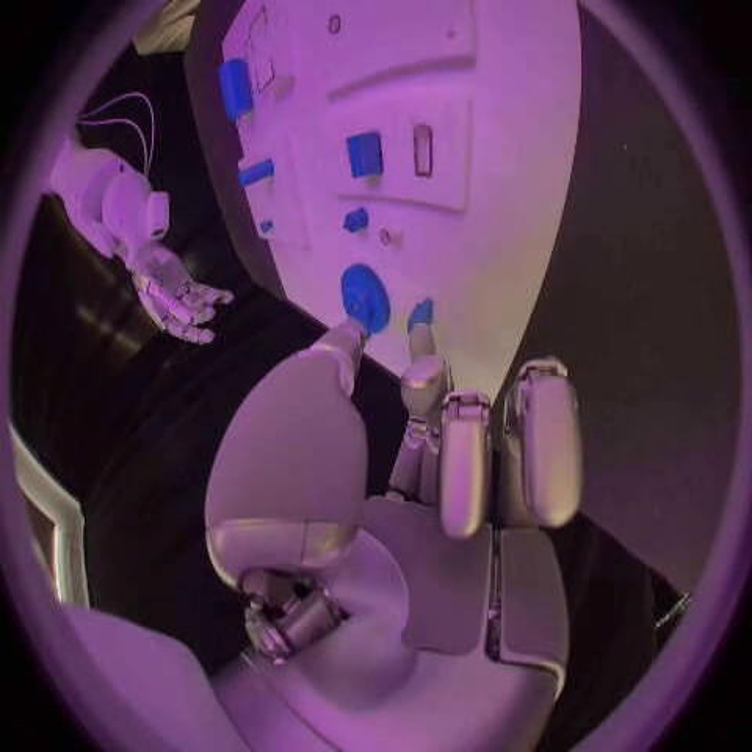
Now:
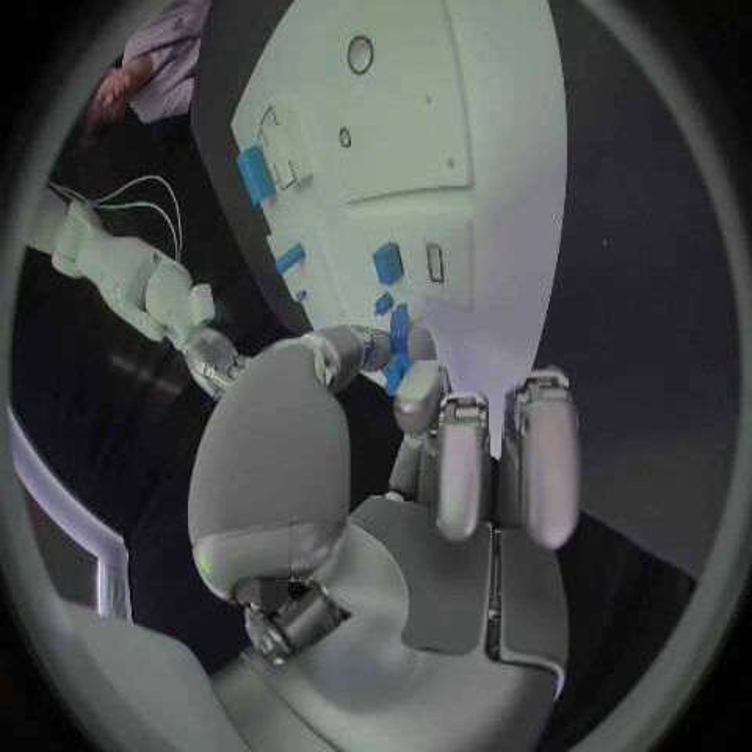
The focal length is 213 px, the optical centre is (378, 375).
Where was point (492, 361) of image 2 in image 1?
[485, 288]
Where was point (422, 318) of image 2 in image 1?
[401, 236]
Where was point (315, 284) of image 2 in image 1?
[282, 206]
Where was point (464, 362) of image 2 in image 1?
[448, 293]
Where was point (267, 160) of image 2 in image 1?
[250, 69]
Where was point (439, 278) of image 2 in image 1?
[426, 170]
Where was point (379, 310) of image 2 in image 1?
[348, 226]
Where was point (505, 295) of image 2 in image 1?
[508, 194]
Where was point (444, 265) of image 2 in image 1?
[433, 152]
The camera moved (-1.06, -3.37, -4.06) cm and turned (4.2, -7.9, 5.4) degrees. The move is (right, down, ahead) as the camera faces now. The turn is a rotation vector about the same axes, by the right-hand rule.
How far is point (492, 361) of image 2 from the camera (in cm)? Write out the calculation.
Match in image 1: (485, 288)
Lens distortion: too large to triangulate
Estimated depth ~ 15.6 cm
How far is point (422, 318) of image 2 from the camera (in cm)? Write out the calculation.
Match in image 1: (401, 236)
Lens distortion: too large to triangulate
Estimated depth ~ 18.8 cm
